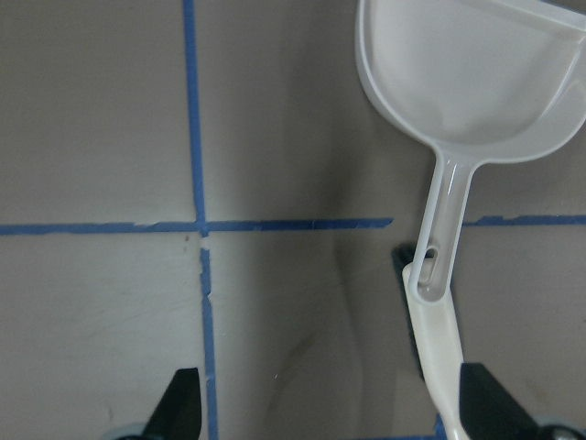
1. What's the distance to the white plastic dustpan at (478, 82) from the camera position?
0.402 m
